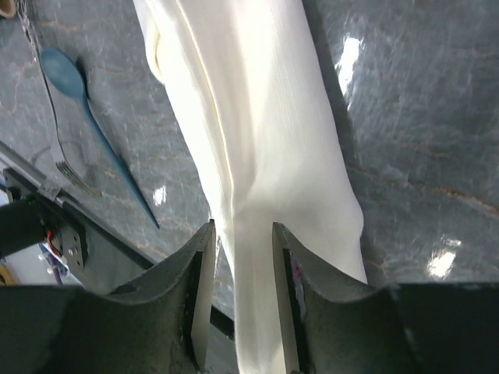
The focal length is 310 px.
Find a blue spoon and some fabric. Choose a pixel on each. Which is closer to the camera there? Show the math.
Blue spoon: pixel (61, 72), depth ≈ 25.5 cm
Fabric: pixel (235, 62), depth ≈ 14.9 cm
Comparison: 14.9 < 25.5
Closer to the camera: fabric
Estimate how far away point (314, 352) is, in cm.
6.4
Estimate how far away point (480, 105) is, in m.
0.11
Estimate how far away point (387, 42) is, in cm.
12.4
